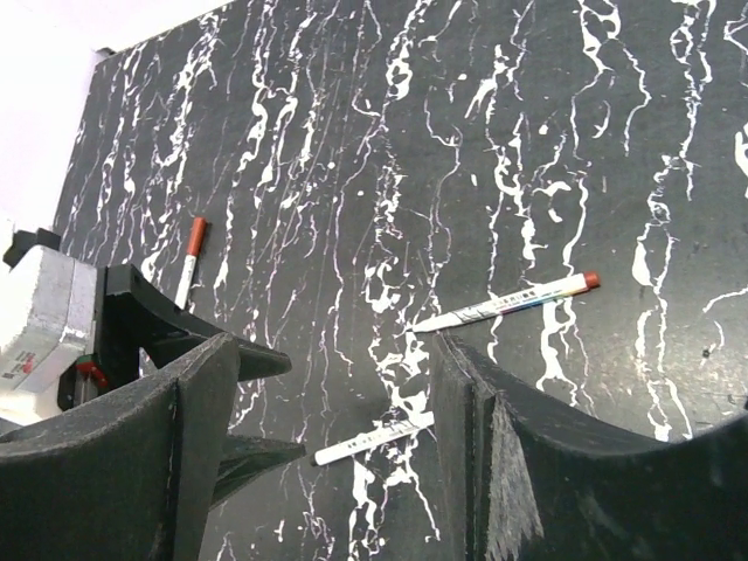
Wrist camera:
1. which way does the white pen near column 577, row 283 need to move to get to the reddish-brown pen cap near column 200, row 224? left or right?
Left.
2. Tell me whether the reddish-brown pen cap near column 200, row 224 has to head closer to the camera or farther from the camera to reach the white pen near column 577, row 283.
Closer.
